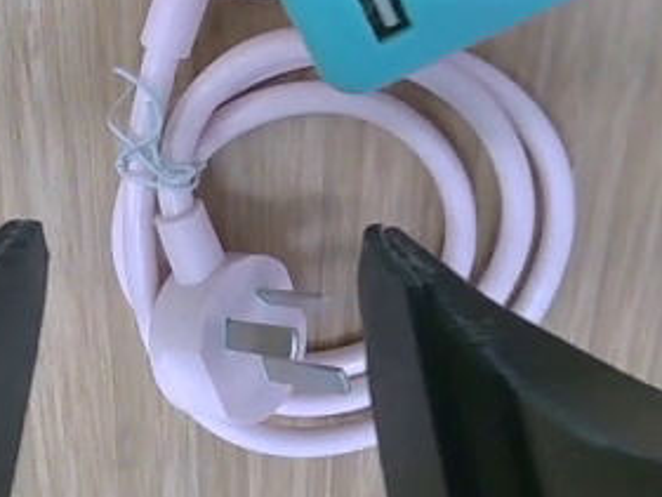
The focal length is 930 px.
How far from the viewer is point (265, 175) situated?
208 mm

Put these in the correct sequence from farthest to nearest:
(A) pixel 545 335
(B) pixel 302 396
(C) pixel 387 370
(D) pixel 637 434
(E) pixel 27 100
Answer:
(B) pixel 302 396 > (E) pixel 27 100 > (C) pixel 387 370 > (A) pixel 545 335 > (D) pixel 637 434

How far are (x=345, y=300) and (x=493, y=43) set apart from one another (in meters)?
0.071

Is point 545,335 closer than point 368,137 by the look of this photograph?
Yes

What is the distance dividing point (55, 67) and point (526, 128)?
0.104 m

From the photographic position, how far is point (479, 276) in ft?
0.749

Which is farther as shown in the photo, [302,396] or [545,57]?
[302,396]

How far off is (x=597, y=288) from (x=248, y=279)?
87 millimetres

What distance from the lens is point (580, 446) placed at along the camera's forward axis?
68 mm

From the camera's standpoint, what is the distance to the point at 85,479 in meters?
0.250

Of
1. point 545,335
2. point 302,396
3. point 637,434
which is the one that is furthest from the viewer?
point 302,396

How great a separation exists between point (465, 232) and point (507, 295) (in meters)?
0.021

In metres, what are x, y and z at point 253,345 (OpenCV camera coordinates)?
(-0.017, 0.020, 0.199)

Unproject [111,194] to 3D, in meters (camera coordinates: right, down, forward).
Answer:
(-0.050, -0.012, 0.206)

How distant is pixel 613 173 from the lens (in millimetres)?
218

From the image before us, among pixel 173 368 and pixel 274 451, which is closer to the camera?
pixel 173 368

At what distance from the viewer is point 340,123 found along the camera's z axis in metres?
0.203

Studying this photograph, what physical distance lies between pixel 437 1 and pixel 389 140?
0.303 ft

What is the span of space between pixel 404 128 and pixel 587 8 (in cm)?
4.5

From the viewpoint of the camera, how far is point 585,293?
23.5 centimetres

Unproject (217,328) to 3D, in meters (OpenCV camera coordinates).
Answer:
(-0.024, 0.016, 0.194)

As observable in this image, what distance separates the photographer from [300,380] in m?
0.214

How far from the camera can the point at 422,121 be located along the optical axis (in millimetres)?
204
